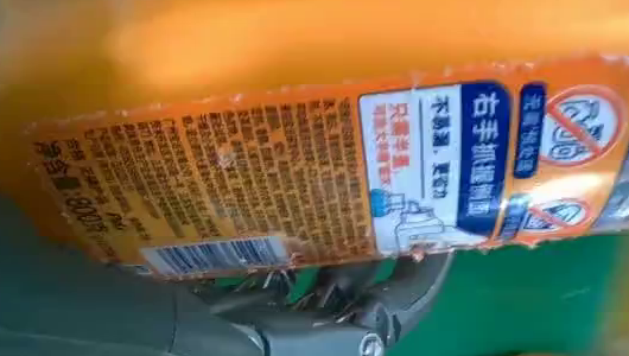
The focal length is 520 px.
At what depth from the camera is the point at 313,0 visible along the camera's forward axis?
92 mm

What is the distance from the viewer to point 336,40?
0.09 meters

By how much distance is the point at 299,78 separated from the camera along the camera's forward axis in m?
0.09

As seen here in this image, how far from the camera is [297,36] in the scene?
0.09 metres

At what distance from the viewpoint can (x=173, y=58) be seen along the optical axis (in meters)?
0.09

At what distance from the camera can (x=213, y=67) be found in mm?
93

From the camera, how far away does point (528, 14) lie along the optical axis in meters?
0.09

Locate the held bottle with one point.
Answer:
(401,151)
